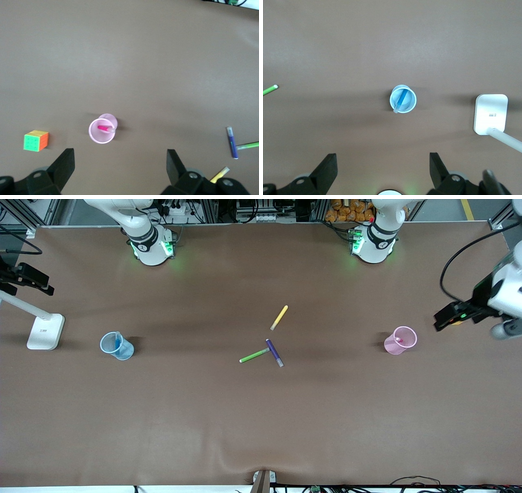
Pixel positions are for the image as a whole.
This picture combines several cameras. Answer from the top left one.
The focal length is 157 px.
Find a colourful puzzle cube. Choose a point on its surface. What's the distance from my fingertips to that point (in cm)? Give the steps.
Where the fingertips would meet: at (120, 158), depth ≈ 16.4 cm
Colourful puzzle cube: at (36, 140), depth ≈ 58.9 cm
Forward = object depth - fingertip depth = 58.9 - 16.4 = 42.5 cm
Right of the fingertips ≈ -34.7 cm
Down from the fingertips ≈ 9.5 cm
Straight-line distance = √(forward² + right² + down²) = √(42.5² + (-34.7)² + 9.5²) = 55.7 cm
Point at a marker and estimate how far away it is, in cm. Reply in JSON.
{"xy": [105, 128], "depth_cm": 60.4}
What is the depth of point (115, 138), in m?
0.638
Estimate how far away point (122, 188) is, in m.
0.661
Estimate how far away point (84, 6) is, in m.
0.586
